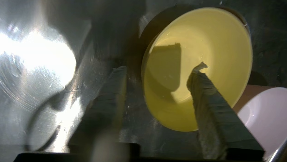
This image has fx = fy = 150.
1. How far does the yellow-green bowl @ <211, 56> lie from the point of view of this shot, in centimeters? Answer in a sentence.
Looking through the camera, the yellow-green bowl @ <211, 56> is about 20.1 cm away.
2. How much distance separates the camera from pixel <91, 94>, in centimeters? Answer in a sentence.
The estimated depth of pixel <91, 94> from the camera is 17.7 cm.
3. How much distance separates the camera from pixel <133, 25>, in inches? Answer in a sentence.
Seen from the camera, pixel <133, 25> lies at a depth of 6.8 in.
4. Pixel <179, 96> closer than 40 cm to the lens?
yes
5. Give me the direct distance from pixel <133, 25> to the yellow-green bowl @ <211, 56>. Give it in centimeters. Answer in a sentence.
The yellow-green bowl @ <211, 56> lies at a distance from pixel <133, 25> of about 11.2 cm.
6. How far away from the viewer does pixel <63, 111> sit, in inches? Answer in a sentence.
In this image, the depth of pixel <63, 111> is roughly 6.7 in.
